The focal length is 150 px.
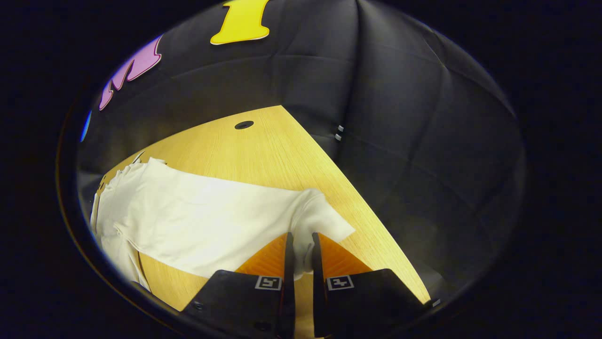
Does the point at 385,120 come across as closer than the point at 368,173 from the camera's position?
Yes

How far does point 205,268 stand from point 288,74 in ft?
1.852

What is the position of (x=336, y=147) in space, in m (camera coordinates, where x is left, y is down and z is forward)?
(-0.153, -0.128, 0.645)

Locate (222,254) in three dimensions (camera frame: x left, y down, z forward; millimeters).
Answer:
(83, 97, 121)

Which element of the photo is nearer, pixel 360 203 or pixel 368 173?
pixel 360 203

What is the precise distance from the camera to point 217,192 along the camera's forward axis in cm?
19.2

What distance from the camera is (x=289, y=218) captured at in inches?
6.20

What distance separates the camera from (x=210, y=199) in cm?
18.1

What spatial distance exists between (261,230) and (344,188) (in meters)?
0.123

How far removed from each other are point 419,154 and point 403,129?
9.9cm

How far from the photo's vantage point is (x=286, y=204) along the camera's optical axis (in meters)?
0.176

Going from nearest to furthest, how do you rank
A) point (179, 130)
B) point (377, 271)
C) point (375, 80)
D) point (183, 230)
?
point (377, 271) → point (183, 230) → point (375, 80) → point (179, 130)

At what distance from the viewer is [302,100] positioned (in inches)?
19.38

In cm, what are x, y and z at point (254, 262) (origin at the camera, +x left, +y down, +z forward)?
(3.2, 6.9, 8.2)

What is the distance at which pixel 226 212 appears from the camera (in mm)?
166

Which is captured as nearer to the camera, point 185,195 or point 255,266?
point 255,266

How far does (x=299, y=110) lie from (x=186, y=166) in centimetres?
44.0

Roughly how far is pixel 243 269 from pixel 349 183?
0.177 m

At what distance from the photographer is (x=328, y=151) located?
649 millimetres

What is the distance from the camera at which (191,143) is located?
32.5 cm

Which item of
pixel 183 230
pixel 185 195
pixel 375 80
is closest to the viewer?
pixel 183 230

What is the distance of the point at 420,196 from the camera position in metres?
0.384

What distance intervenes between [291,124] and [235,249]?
0.336 meters
